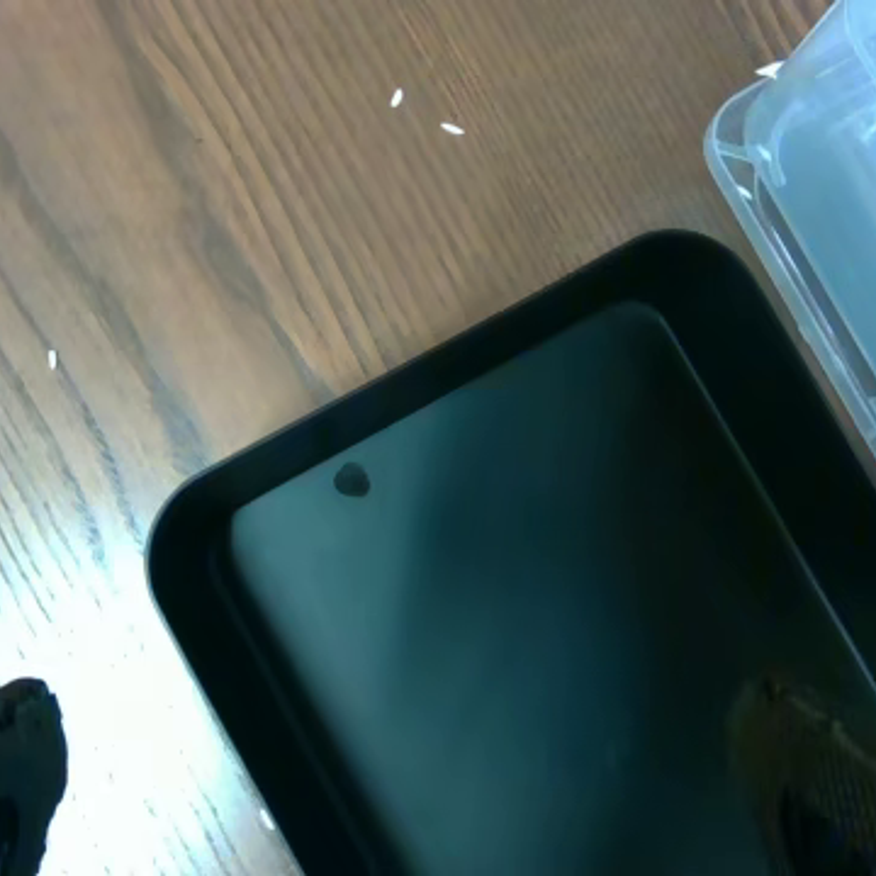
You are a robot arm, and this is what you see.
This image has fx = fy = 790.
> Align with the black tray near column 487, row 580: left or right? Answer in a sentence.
The black tray is positioned to the gripper's right.
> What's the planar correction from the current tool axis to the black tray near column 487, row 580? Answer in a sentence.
The sideways and vertical offset from the gripper's axis to the black tray near column 487, row 580 is 3.1cm to the right and 7.9cm down.
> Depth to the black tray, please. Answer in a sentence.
In camera coordinates, the black tray has a depth of 25.2cm.
